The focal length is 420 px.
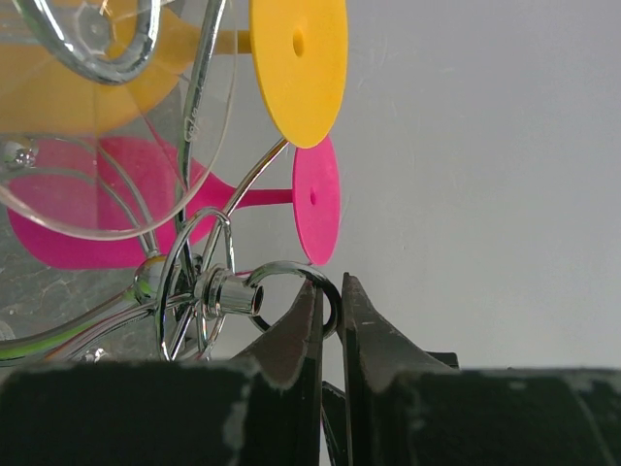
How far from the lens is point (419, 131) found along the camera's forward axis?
661 mm

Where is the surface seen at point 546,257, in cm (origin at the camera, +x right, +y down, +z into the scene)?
(37.1, 3.9, 63.2)

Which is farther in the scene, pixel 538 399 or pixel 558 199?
pixel 558 199

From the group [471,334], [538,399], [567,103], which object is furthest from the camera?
[471,334]

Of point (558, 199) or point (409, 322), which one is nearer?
point (558, 199)

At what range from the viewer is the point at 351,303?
115 mm

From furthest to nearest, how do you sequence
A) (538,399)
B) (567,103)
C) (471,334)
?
(471,334) → (567,103) → (538,399)

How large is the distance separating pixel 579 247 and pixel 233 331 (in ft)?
1.782

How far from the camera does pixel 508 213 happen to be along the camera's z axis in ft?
2.098

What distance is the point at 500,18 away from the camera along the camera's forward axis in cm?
61.1

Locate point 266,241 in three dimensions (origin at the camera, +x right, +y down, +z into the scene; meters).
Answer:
(-0.076, 0.015, 0.750)

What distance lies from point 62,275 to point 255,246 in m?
0.320

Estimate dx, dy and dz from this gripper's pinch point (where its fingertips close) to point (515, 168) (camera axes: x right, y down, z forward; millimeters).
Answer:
(310, -119, 480)

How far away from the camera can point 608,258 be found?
60.8 cm

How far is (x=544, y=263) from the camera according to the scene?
63.4 cm

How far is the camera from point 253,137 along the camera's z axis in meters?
0.733

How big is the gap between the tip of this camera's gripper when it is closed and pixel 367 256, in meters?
0.566

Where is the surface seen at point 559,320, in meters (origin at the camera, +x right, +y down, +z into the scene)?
(0.396, 0.140, 0.638)

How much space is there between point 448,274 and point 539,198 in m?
0.182

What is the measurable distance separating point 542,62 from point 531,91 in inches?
1.74

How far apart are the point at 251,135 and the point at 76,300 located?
1.230 feet

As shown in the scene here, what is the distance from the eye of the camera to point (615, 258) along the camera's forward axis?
0.605 meters

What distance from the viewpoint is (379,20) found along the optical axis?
25.85 inches

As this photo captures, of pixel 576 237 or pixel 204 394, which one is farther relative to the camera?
pixel 576 237

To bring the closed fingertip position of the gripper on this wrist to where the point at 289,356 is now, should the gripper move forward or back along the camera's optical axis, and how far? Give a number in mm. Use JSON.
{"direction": "back", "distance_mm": 67}

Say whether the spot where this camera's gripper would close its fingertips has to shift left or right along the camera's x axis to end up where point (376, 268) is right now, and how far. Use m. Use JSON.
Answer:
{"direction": "right", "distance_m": 0.104}

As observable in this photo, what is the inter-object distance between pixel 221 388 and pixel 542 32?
734 mm
